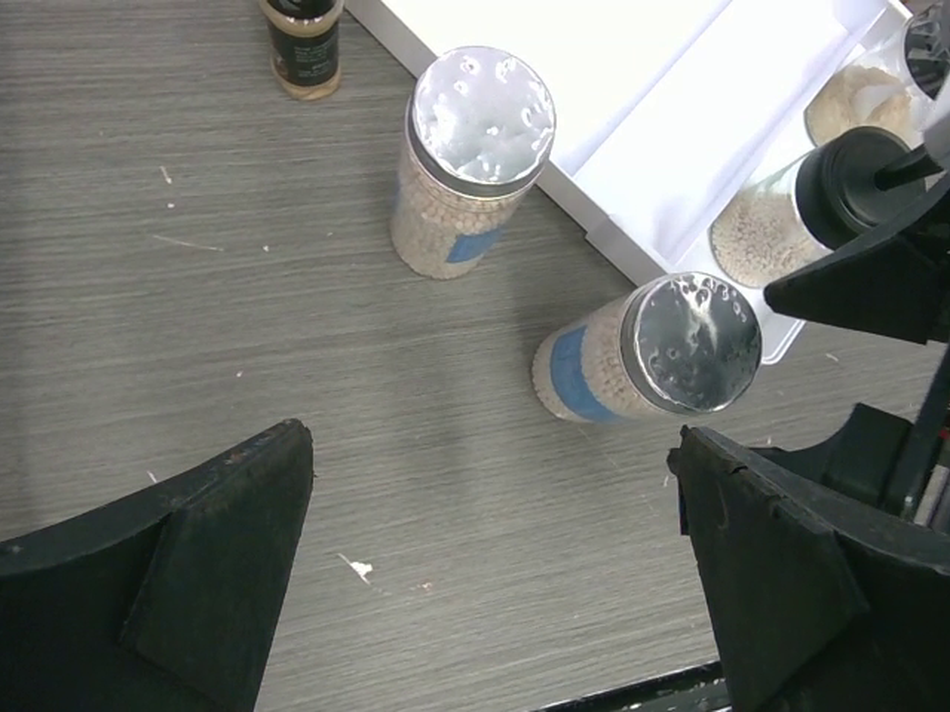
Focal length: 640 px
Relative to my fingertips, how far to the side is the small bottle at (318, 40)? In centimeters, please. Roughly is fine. 9 to the left
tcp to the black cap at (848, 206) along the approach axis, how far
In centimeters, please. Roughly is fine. 18
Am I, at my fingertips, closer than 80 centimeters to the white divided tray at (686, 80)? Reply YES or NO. YES.
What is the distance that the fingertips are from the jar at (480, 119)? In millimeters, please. 142
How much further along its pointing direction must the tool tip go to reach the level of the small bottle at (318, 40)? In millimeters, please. 248
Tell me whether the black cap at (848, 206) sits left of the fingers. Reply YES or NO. NO.
